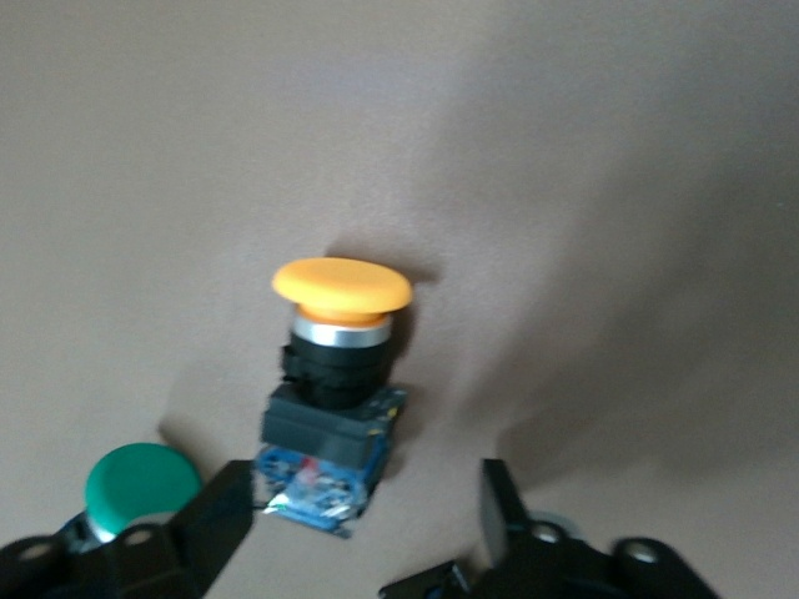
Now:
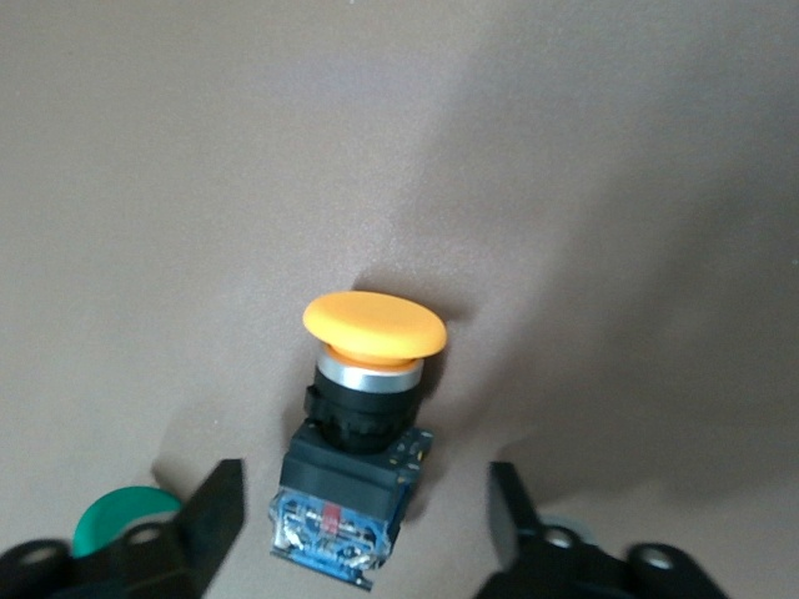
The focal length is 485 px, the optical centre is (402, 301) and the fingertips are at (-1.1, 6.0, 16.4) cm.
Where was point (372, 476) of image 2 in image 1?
[346, 429]
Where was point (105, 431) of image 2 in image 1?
[114, 390]
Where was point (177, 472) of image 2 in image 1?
[183, 429]
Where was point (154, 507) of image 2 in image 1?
[162, 461]
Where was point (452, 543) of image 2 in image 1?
[429, 499]
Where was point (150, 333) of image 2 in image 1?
[153, 295]
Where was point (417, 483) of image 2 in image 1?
[392, 438]
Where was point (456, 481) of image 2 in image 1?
[434, 440]
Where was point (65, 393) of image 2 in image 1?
[73, 355]
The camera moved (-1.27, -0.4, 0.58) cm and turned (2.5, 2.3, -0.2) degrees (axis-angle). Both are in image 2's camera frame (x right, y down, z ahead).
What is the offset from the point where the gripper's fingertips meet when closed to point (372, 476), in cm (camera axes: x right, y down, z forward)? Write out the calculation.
In image 1: (346, 429)
Lens distortion: small
Without the rotation = (346, 429) rotated by (-2.5, -2.3, 0.2) degrees = (325, 452)
Disparity in x = 325 - 372 = -47 px
Pixels from centre = 325 - 402 = -77 px
Depth = (focal length × move right - pixels from centre × move ahead) / disparity = (485 × (-1.27) - (-77) × 0.58) / (-47) = (-615.95 - (-44.66)) / (-47) = -571.29 / (-47) = 12.2 cm
Right of the camera = (x - centre x) × depth / focal length = (372 - 402) × 12.2 / 485 = -0.8 cm
Down from the camera = (y - centre y) × depth / focal length = (476 - 301) × 12.2 / 485 = 4.4 cm
Offset = (right, down, depth) - fingertips = (-0.8, 4.4, 12.2) - (-1.1, 6.0, 16.4) = (0.3, -1.6, -4.2) cm
Would the fingertips close on that exact spot? no
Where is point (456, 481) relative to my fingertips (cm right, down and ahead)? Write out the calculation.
In image 1: (434, 440)
Lens distortion: small
Without the rotation = (434, 440) rotated by (-2.5, -2.3, 0.2) degrees = (414, 463)
Disparity in x = 414 - 456 = -42 px
Pixels from centre = 414 - 402 = 12 px
Depth = (focal length × move right - pixels from centre × move ahead) / disparity = (485 × (-1.27) - 12 × 0.58) / (-42) = (-615.95 - 6.96) / (-42) = -622.91 / (-42) = 14.8 cm
Right of the camera = (x - centre x) × depth / focal length = (456 - 402) × 14.8 / 485 = 1.6 cm
Down from the camera = (y - centre y) × depth / focal length = (481 - 301) × 14.8 / 485 = 5.5 cm
Offset = (right, down, depth) - fingertips = (1.6, 5.5, 14.8) - (-1.1, 6.0, 16.4) = (2.7, -0.5, -1.6) cm
Would the fingertips close on that exact spot? maybe
